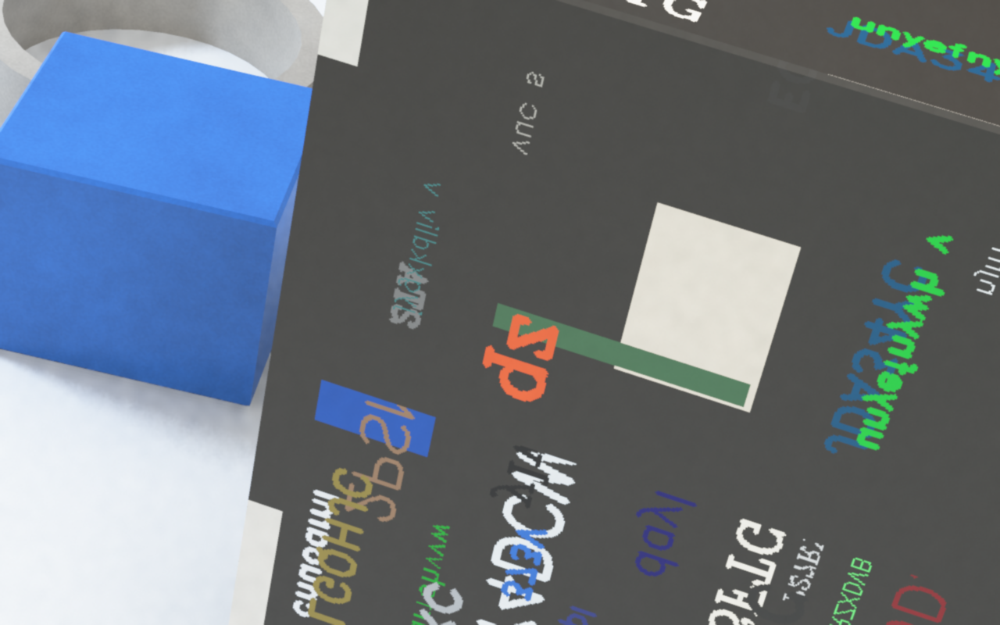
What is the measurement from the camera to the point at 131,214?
48.1 cm

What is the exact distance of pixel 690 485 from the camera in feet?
1.184

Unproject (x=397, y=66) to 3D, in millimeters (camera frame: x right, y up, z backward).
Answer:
(-15, 36, -337)

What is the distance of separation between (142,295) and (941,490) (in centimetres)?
20.5

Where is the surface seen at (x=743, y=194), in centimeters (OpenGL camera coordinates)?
(3.5, 1.7, -33.1)

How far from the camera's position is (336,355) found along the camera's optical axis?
0.367 meters

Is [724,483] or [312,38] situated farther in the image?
[312,38]

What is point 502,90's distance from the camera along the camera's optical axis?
1.095 ft

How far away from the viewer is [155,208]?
479mm

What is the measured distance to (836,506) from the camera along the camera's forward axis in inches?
13.98

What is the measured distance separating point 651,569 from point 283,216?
0.147 meters

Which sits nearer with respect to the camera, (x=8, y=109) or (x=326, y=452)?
(x=326, y=452)

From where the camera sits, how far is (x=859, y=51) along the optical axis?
0.326 meters

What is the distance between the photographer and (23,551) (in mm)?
455

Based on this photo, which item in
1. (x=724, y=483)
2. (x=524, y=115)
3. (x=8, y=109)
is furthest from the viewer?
(x=8, y=109)

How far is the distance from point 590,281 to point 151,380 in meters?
0.183

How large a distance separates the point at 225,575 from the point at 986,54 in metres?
0.200

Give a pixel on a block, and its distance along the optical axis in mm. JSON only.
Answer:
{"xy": [148, 216], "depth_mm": 480}
